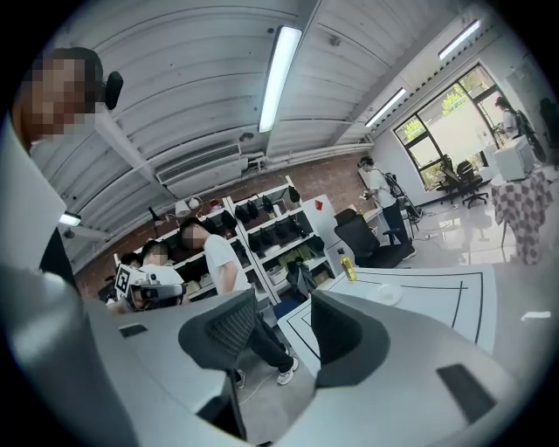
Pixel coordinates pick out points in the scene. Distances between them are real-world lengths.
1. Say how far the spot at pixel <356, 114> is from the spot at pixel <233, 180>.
About 3.07 meters.
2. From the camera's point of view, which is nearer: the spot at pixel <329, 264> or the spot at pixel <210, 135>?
The spot at pixel <210, 135>.
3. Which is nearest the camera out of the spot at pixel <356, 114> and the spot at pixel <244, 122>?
The spot at pixel <244, 122>.
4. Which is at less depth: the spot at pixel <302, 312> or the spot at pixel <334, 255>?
The spot at pixel <302, 312>.
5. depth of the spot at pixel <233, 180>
About 2.46 meters.
